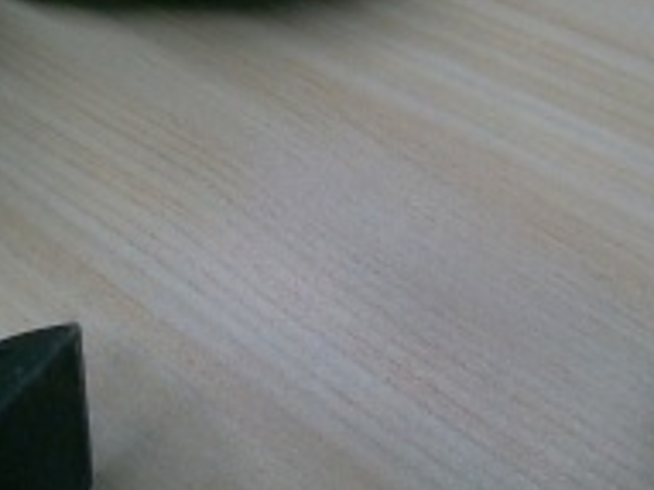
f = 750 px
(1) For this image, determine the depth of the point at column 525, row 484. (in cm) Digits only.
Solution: 9.8
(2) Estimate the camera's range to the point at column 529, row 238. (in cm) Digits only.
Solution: 11.9
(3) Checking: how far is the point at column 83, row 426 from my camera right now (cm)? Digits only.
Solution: 8.3
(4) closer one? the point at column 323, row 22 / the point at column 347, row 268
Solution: point at column 347, row 268
